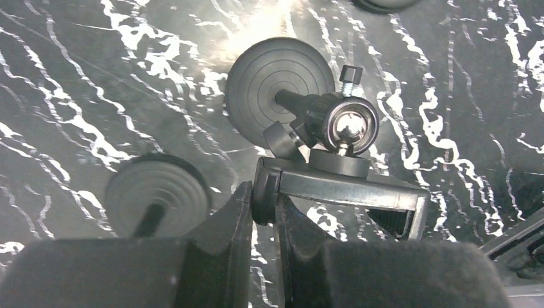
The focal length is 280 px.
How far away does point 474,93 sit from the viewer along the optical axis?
1.041 feet

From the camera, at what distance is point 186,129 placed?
289 millimetres

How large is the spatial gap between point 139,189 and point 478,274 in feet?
1.00

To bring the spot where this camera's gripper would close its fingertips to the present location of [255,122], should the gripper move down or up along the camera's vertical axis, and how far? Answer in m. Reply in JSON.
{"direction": "up", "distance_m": 0.053}

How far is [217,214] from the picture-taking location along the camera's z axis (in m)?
0.10

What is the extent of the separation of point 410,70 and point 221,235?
0.991 feet

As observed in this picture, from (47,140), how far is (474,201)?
50.4 centimetres

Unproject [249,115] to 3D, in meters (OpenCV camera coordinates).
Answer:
(-0.018, -0.042, 0.285)

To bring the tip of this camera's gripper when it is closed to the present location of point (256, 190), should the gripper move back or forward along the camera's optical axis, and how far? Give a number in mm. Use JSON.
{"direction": "back", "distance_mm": 22}

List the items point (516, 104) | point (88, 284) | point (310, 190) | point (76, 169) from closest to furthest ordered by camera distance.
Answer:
point (88, 284) → point (310, 190) → point (76, 169) → point (516, 104)

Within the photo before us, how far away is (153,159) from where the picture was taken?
290 mm

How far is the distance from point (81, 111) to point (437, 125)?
386mm

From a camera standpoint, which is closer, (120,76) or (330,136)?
(330,136)

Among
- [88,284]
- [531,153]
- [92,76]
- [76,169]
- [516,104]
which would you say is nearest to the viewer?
[88,284]

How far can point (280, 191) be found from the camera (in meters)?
0.12

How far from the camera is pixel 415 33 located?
0.29 metres

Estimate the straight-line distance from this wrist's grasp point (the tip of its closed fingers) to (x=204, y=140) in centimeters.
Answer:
16.2

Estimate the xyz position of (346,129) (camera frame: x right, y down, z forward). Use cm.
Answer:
(4.0, -1.4, 13.8)

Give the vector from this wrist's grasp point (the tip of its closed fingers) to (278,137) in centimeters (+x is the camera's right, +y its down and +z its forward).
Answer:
(0.9, -2.8, 0.5)

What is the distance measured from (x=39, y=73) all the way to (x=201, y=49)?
0.501 feet

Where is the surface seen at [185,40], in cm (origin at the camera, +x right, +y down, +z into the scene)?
(-7.8, -11.1, 26.5)

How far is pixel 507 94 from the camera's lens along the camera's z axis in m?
0.32

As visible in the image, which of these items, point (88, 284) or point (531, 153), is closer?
point (88, 284)

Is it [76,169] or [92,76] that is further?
[76,169]

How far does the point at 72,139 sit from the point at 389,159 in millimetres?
344

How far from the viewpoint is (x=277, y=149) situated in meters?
0.15

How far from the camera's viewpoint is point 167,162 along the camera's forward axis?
11.21 inches
